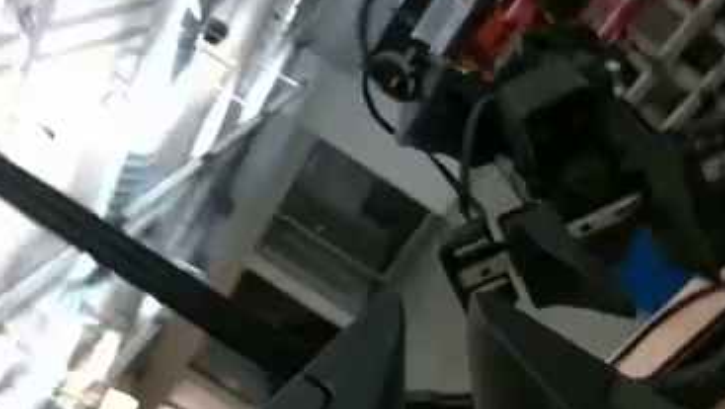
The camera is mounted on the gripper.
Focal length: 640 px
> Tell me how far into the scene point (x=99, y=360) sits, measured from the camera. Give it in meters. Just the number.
4.98
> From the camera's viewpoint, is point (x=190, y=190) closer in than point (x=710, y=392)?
no
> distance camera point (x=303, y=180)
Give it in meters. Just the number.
5.07
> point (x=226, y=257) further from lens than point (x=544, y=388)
yes
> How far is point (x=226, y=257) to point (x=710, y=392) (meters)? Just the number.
4.76
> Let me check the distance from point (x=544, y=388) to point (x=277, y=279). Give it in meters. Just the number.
5.00
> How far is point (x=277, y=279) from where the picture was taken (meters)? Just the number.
5.00
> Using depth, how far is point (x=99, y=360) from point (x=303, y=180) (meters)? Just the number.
2.12
